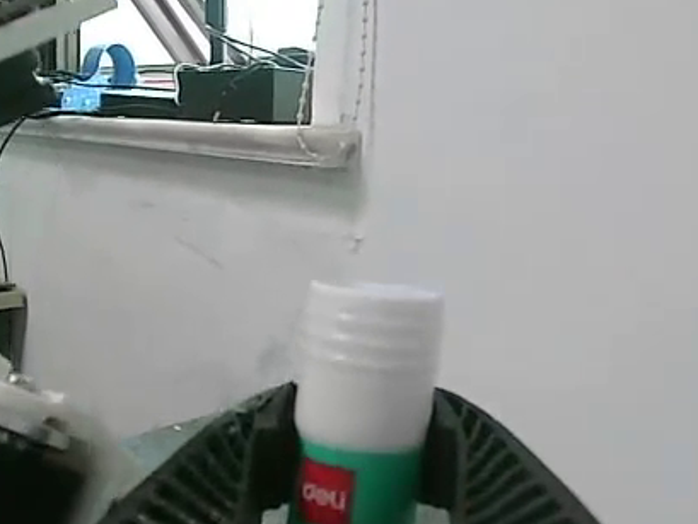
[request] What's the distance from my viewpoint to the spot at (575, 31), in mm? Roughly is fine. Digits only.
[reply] 461
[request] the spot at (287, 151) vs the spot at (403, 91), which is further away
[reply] spot at (287, 151)
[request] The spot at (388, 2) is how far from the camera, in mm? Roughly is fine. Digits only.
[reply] 578
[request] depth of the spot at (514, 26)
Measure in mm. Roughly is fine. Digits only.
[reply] 494
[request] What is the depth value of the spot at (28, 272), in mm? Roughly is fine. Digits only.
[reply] 1173
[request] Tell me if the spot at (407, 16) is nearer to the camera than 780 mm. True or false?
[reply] true
